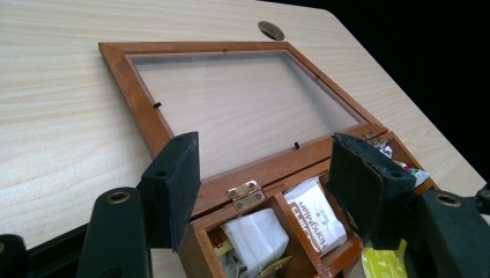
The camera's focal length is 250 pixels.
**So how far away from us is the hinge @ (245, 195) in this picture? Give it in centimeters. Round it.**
17cm

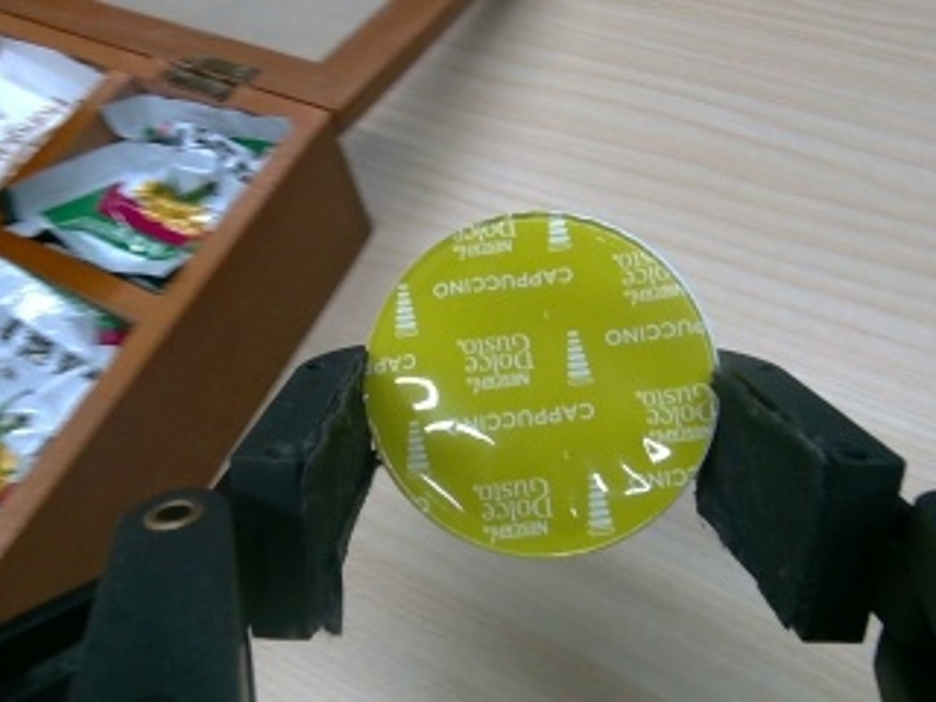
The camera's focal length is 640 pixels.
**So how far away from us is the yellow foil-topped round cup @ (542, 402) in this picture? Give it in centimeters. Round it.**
9cm

